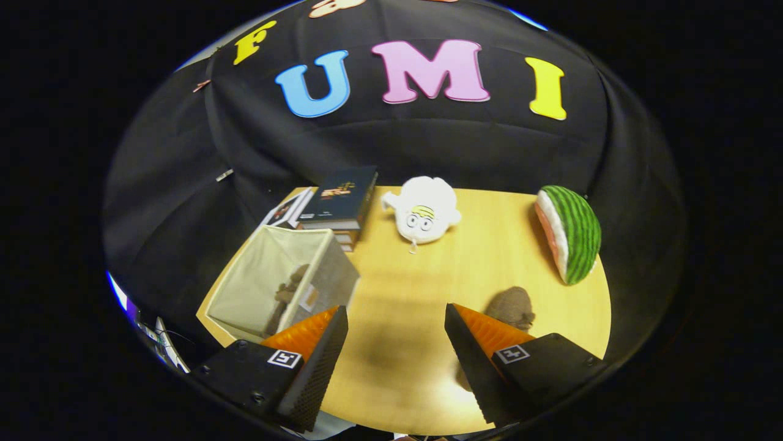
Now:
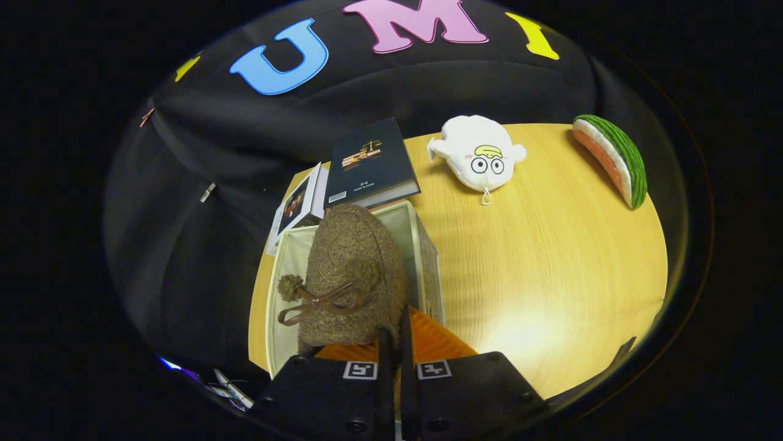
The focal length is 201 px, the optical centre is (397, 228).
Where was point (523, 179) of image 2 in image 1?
[457, 239]
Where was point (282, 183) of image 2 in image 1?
[284, 191]
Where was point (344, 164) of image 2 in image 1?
[323, 194]
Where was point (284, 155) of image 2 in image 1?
[293, 169]
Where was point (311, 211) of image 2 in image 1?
[288, 219]
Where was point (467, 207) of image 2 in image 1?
[397, 251]
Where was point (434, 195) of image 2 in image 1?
[380, 235]
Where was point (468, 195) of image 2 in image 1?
[403, 242]
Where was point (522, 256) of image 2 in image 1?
[418, 298]
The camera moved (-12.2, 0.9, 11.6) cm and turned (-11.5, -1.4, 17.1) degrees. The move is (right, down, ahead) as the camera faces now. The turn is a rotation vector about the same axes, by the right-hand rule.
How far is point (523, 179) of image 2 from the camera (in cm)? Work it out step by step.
Same point in image 1: (457, 239)
Lens distortion: too large to triangulate
Depth ≈ 36.2 cm
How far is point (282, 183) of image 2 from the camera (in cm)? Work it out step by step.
Same point in image 1: (284, 191)
Lens distortion: too large to triangulate
Depth ≈ 80.0 cm
